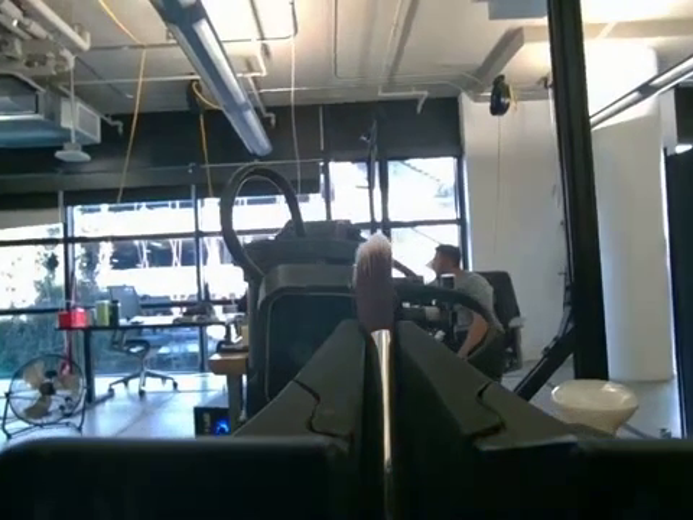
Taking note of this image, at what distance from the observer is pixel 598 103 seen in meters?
3.72

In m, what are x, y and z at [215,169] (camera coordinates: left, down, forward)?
(1.227, -0.847, 4.377)

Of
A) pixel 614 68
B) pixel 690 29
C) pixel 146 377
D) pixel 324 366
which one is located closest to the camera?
pixel 324 366

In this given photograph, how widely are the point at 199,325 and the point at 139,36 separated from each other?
2.31 metres

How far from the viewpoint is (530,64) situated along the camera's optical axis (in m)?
3.84

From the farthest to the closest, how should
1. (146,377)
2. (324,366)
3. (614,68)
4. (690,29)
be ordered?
(146,377) > (614,68) > (690,29) > (324,366)

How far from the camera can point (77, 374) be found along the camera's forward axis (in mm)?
3689

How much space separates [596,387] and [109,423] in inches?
141.38

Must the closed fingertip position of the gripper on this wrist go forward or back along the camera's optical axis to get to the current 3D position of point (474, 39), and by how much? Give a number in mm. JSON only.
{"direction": "forward", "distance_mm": 3558}

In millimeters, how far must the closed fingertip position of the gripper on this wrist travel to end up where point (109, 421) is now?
3923

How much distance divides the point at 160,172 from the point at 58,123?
0.91m

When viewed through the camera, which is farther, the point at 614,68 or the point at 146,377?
the point at 146,377

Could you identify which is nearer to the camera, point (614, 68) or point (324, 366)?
point (324, 366)

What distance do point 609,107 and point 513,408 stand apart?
14.415 feet

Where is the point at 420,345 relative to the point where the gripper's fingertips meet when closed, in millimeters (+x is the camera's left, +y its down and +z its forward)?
(-6, -3, -19)

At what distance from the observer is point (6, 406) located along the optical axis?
3.53 metres

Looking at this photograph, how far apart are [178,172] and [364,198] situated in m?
1.76

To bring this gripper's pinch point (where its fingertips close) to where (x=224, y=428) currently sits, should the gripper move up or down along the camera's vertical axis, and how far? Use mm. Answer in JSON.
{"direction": "down", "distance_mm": 808}

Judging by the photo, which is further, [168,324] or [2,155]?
[2,155]

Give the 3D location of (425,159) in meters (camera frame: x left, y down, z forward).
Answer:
(-0.729, -0.932, 4.372)

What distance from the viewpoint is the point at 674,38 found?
11.091ft

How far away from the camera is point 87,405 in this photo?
12.225 ft

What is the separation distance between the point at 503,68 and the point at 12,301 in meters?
4.74

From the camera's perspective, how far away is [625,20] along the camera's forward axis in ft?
11.01

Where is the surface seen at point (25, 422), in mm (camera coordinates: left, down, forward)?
(2468, 1248, 3503)

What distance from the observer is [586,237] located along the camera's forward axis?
25.98 inches

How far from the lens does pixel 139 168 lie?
14.310ft
